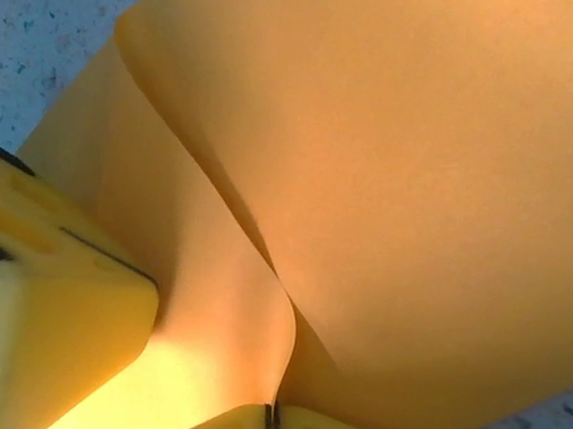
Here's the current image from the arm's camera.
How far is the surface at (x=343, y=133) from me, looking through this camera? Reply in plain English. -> Around 8.6 cm.
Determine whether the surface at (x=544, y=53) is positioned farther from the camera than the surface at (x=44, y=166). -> no
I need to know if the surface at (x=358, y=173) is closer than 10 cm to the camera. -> yes
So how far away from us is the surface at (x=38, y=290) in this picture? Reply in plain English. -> 6.4 cm from the camera.
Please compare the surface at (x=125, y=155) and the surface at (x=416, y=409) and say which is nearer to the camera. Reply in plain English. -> The surface at (x=416, y=409) is nearer the lens.
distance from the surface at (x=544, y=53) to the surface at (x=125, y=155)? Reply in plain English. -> Around 7.7 cm, point to point.
